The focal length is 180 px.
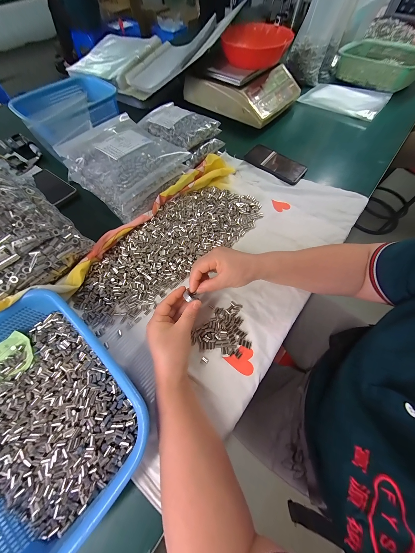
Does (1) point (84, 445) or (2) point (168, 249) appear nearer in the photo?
(1) point (84, 445)

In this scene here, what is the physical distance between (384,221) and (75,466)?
1.794 m

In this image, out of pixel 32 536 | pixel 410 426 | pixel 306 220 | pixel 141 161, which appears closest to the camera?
pixel 410 426

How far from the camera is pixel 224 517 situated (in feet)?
0.592

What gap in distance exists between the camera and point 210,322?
32.1 centimetres

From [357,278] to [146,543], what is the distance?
1.506 feet

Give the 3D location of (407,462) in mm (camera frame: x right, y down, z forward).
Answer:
(152, 142, 139)

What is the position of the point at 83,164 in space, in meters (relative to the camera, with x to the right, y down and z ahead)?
(-0.256, -0.232, 0.377)

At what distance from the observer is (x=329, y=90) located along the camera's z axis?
2.204ft

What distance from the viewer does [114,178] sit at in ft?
1.140

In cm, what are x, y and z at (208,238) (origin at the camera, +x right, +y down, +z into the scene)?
(0.1, -8.2, 39.0)

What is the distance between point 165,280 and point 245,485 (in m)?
0.613

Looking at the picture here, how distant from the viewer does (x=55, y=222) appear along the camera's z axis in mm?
303

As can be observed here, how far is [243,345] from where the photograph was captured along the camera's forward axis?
0.302 metres

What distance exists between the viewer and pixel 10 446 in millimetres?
227

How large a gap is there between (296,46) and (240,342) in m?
1.060

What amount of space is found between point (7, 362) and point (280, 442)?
48.5 centimetres

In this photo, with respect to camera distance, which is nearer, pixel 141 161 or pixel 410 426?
pixel 410 426

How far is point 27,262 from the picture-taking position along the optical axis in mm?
269

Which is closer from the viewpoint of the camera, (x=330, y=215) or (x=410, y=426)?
(x=410, y=426)

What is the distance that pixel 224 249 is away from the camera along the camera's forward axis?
0.917ft

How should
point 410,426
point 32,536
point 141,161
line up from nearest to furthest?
1. point 410,426
2. point 32,536
3. point 141,161

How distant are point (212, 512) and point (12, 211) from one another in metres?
0.447
